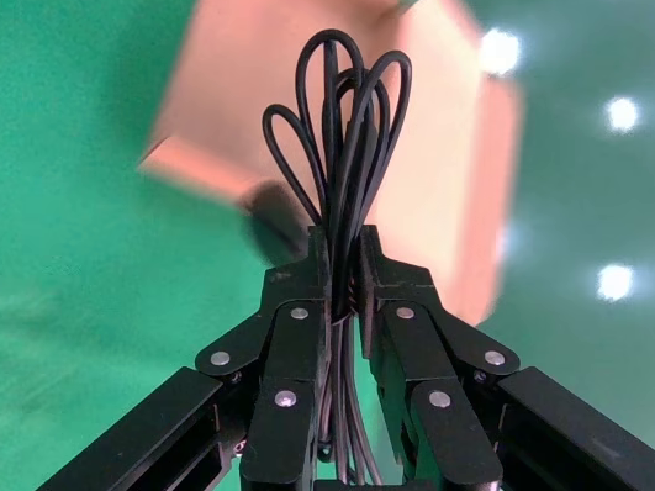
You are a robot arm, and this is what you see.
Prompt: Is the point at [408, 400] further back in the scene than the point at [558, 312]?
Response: No

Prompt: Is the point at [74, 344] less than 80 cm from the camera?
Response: Yes

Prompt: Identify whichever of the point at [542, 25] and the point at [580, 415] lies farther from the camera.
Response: point at [542, 25]

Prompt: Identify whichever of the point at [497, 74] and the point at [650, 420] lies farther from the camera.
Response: point at [650, 420]

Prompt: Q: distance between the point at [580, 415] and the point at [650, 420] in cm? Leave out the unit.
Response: 78

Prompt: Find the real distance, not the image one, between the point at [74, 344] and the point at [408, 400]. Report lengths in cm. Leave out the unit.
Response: 34

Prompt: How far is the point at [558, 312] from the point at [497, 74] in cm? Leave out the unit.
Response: 29

